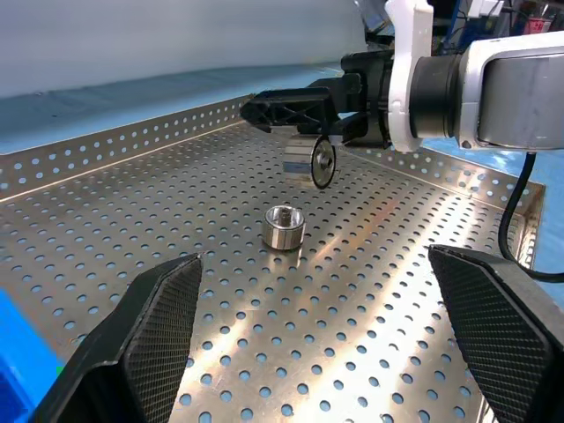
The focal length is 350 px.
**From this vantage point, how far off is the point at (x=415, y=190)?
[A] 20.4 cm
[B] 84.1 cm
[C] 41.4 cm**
C

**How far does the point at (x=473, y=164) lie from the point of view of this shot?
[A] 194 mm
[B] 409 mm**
B

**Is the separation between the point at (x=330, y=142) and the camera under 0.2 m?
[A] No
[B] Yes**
A

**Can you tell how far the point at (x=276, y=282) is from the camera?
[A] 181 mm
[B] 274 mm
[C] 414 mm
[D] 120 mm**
B

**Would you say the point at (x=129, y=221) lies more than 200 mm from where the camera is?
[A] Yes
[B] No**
A

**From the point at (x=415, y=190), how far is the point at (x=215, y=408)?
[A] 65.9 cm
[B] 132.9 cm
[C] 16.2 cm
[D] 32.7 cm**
D

